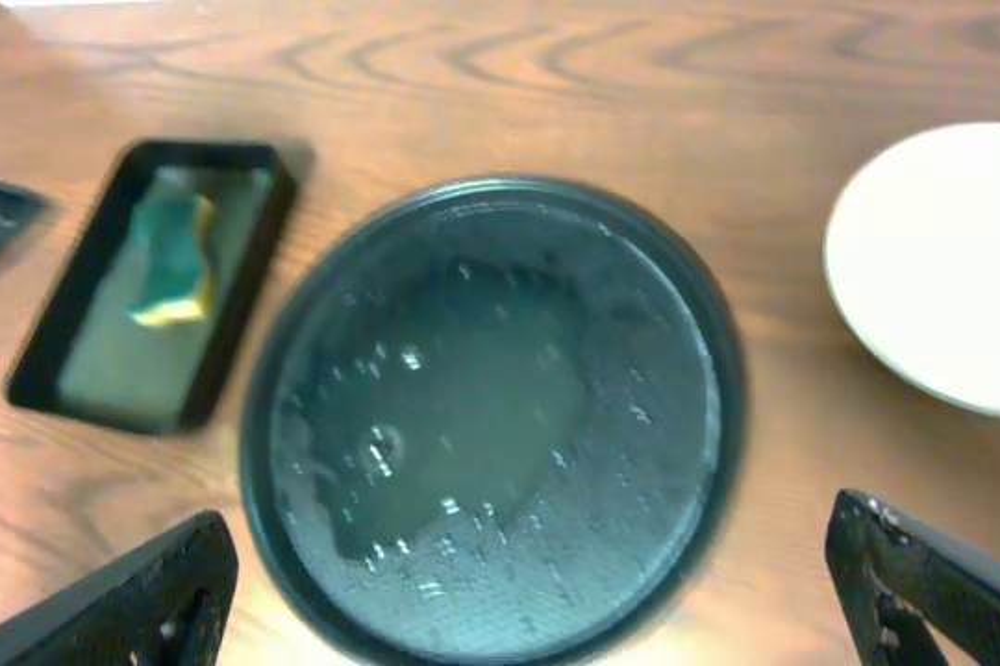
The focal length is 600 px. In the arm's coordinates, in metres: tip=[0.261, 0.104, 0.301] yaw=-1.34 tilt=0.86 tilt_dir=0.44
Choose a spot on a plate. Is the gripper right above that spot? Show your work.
Plate: at (982, 269)
Where the gripper would land: (631, 582)
Offset right in the image ≈ 0.234 m
Offset up in the image ≈ 0.185 m
Image right, in the arm's axes = (cos(yaw), sin(yaw)) = (cos(-1.34), sin(-1.34)) = (0.229, -0.973)
Image up, in the arm's axes = (-sin(yaw), cos(yaw)) = (0.973, 0.229)
Move = offset right × image right + offset up × image up = 0.234 × (0.229, -0.973) + 0.185 × (0.973, 0.229) = (0.234, -0.185) m
New position = tip + move = (0.261, 0.104) + (0.234, -0.185) = (0.495, -0.081) m
Length of the move = √(0.234² + (-0.185)²) = 0.298 m
Lined up (within 0.02 m)? 0.298 ≥ 0.02, so no
